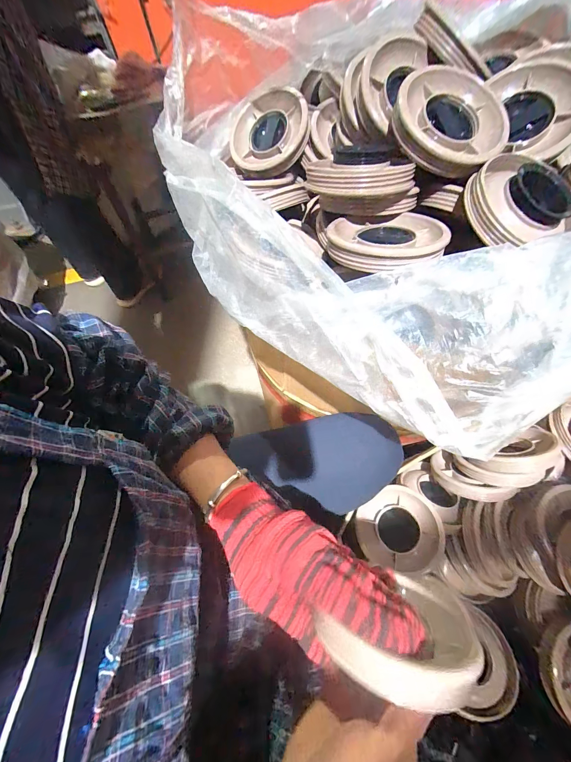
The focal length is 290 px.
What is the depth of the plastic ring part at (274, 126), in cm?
43.5
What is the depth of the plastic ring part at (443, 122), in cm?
31.5
